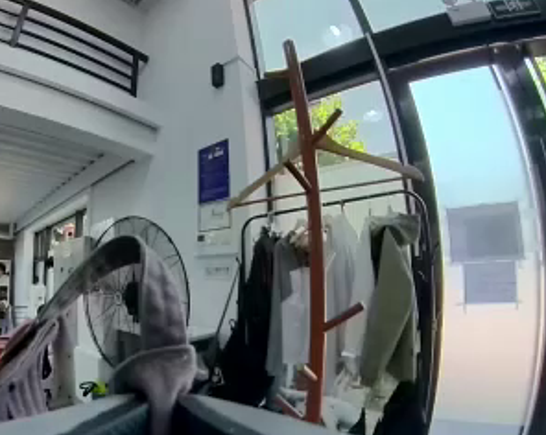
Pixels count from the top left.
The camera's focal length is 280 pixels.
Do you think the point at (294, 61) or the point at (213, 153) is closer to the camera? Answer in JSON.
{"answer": "point at (294, 61)"}

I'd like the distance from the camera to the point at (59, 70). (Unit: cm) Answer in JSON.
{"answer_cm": 168}

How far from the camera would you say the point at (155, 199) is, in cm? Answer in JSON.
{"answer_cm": 232}

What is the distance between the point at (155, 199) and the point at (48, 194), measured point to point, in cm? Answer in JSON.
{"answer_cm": 273}

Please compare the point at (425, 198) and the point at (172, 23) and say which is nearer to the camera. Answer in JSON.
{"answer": "point at (425, 198)"}

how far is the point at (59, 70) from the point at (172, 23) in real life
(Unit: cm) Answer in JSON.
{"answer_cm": 151}

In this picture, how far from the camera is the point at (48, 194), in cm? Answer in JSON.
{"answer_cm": 347}

